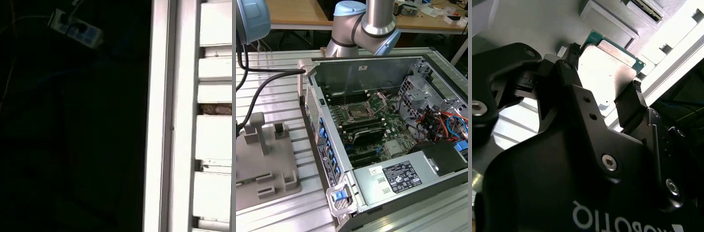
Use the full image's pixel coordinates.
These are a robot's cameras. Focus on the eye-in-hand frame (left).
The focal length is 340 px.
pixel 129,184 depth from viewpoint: 1.073 meters
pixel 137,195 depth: 1.057 meters
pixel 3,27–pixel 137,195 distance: 0.813 meters
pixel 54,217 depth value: 1.194 meters
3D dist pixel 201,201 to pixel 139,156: 0.859 meters
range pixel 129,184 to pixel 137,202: 0.060 meters
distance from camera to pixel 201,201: 0.211 meters
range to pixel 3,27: 1.368 meters
